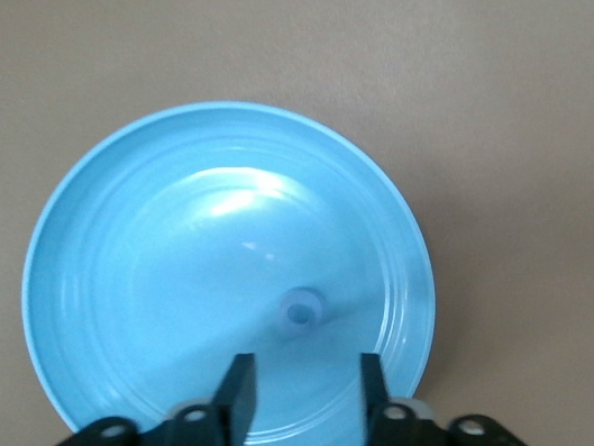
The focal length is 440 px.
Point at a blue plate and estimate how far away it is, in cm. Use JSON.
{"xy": [219, 230], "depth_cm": 22.6}
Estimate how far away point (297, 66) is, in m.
0.224
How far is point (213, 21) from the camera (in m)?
0.220
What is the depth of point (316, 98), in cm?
22.6
